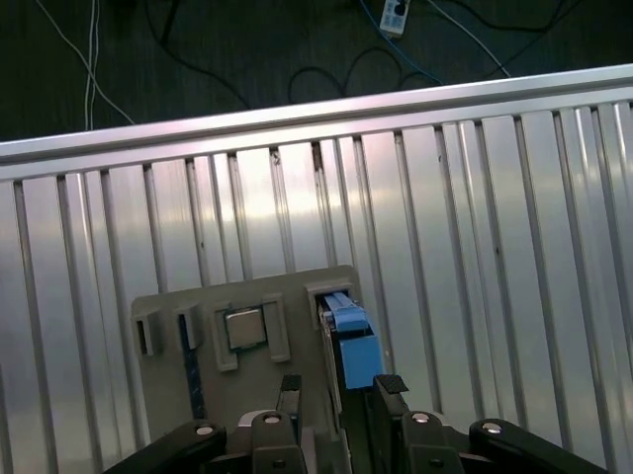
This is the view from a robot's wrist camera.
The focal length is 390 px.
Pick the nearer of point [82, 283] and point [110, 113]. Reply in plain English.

Point [82, 283] is closer to the camera.

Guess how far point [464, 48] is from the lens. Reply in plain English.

Maybe 1.25 m.

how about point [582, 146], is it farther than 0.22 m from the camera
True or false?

True

